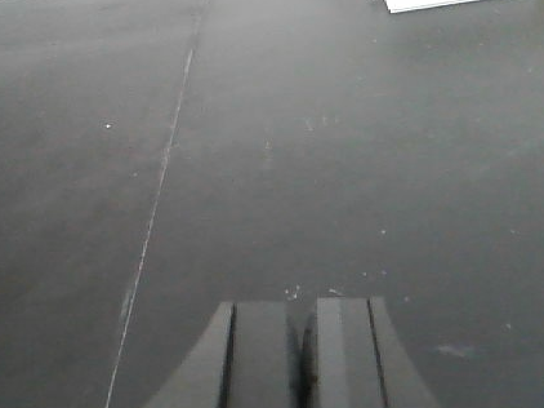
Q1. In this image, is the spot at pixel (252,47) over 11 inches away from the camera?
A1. Yes.

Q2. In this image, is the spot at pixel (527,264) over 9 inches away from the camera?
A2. Yes.

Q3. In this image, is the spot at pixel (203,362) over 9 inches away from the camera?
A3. No.

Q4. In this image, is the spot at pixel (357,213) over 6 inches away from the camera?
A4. Yes.

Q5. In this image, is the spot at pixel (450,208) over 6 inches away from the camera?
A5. Yes.

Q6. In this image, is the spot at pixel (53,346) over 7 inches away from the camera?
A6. Yes.

